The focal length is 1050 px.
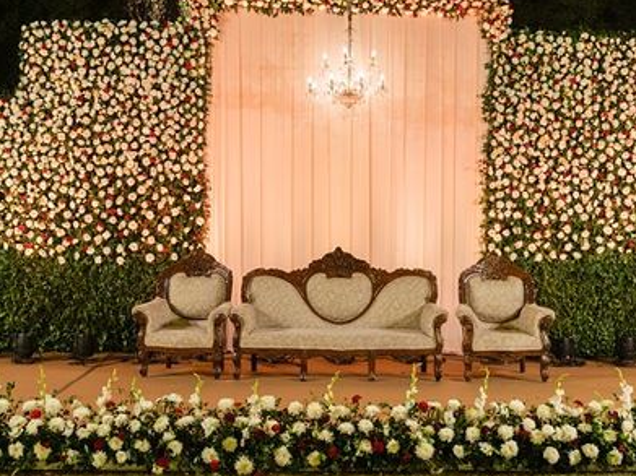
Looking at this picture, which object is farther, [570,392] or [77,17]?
[77,17]

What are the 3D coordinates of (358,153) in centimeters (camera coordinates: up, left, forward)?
(77, -37, 960)

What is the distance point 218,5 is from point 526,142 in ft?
9.94

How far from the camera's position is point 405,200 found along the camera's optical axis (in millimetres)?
9622

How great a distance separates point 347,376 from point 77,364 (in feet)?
7.72

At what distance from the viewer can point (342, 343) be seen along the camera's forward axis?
332 inches

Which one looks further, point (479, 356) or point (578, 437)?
point (479, 356)

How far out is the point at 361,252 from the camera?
9645mm

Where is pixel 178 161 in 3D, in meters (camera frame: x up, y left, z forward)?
(0.68, 1.25, 9.42)

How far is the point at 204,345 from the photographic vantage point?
8.47 metres

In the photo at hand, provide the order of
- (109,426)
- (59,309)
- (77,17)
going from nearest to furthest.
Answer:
(109,426), (59,309), (77,17)

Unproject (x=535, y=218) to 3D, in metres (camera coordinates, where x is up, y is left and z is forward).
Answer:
(0.18, -1.97, 9.48)

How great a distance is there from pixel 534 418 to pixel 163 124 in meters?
4.94

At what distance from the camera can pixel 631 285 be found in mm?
9506

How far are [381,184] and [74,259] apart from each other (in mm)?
2852

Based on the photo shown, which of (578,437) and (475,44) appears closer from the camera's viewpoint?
(578,437)

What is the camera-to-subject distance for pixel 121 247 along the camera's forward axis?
370 inches

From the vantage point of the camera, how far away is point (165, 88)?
30.9 ft

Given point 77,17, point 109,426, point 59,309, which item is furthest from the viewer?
point 77,17

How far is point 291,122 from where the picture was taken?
9578mm

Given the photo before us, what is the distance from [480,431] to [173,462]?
160cm

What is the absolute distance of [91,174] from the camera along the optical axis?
9.45 meters

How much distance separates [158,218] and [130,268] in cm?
52
